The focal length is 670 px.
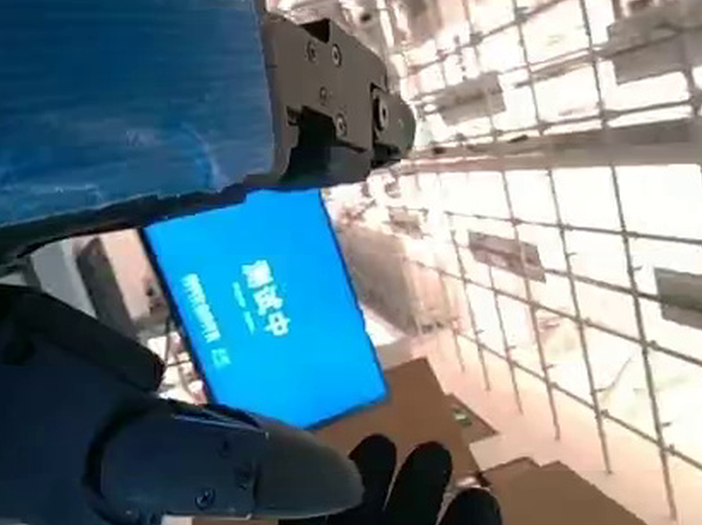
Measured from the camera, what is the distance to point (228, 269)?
4.249 feet

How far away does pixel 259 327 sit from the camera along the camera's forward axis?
1.319 metres

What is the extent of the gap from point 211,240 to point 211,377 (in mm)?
269

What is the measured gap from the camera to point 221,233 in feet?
4.220

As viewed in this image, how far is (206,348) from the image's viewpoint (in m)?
1.293

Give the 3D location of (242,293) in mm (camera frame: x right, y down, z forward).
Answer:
(-214, 61, 1306)

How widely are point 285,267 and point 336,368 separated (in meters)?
0.233

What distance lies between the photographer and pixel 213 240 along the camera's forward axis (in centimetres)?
128.2

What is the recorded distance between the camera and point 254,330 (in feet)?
4.320

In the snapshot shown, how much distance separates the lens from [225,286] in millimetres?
1296

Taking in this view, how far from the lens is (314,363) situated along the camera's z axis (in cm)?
135.4

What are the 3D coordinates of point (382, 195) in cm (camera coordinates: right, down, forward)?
(26.7, -58.3, 606.8)

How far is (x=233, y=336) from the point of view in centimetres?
130.6

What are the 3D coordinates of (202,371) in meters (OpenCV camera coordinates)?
(-0.293, 0.216, 1.295)
